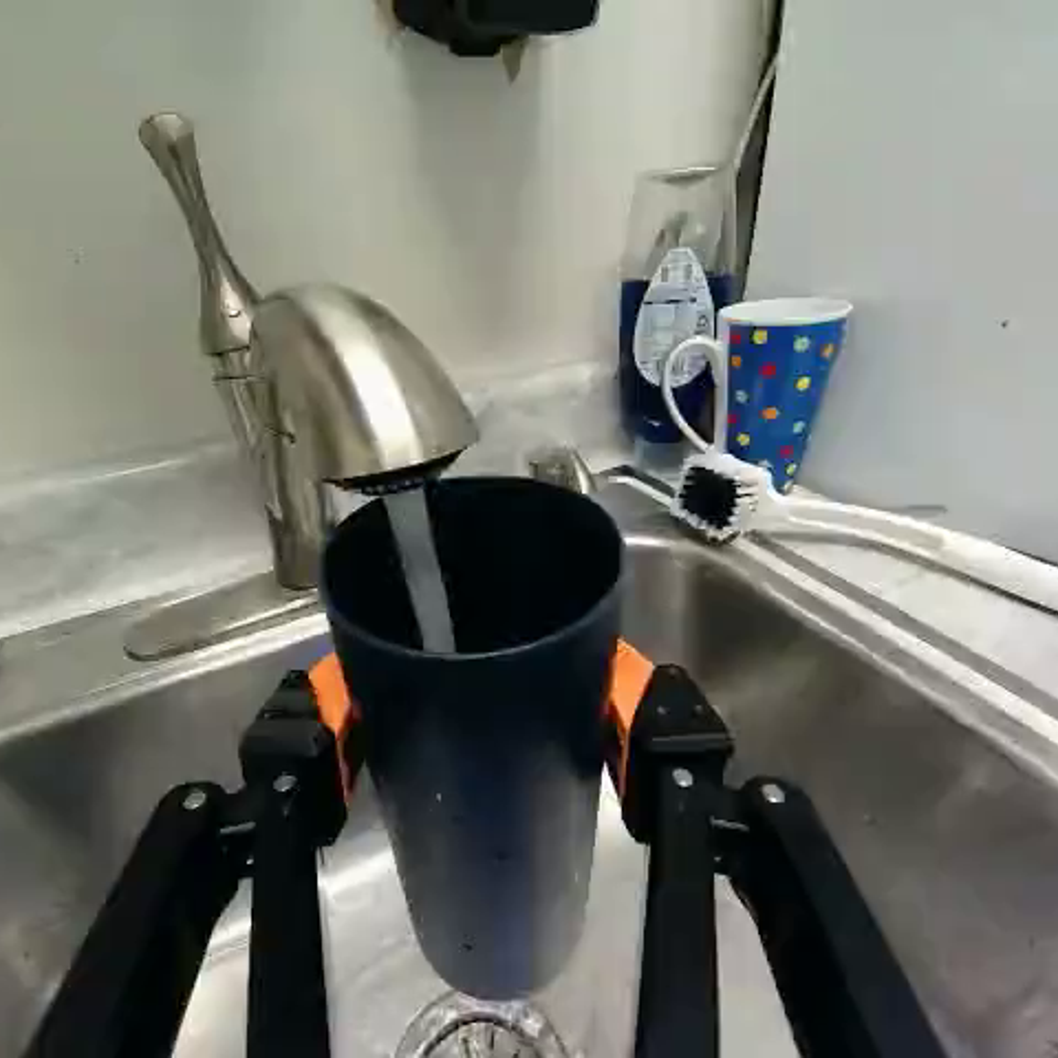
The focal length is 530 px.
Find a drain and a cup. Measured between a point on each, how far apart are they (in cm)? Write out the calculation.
Drain: pixel (461, 1026), depth ≈ 34.5 cm
Cup: pixel (774, 353), depth ≈ 37.4 cm
Difference across the image ≈ 50.5 cm
Depth difference = 37.4 - 34.5 = 2.9 cm
Distance = √(difference across the image² + depth difference²) = √(50.5² + 2.9²) = 50.6 cm
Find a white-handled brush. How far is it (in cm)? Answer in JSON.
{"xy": [726, 497], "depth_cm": 37.9}
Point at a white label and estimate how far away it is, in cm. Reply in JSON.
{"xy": [675, 309], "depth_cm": 43.2}
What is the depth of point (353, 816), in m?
0.417
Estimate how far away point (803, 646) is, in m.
0.333
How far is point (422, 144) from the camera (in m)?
0.381
